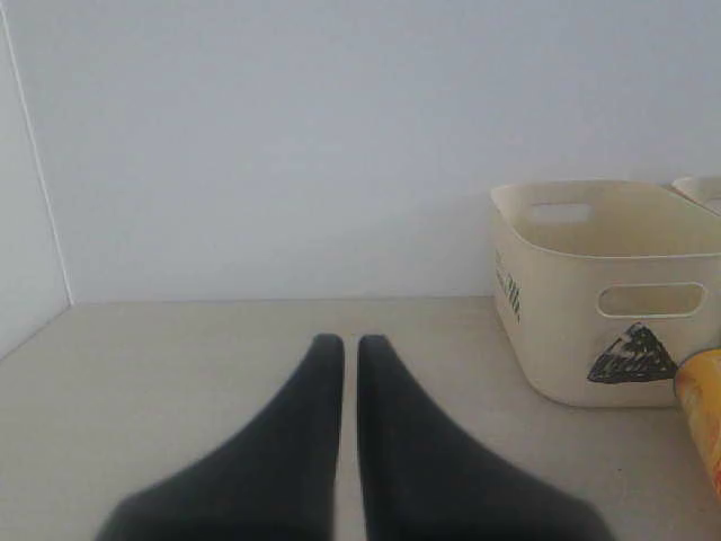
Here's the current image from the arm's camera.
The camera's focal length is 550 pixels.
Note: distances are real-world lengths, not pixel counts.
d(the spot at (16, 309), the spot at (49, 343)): 1.6 inches
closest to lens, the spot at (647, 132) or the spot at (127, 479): the spot at (127, 479)
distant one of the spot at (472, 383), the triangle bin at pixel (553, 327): the spot at (472, 383)
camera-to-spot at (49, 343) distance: 19.4 inches
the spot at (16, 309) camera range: 19.3 inches
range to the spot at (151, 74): 18.9 inches
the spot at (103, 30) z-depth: 18.4 inches
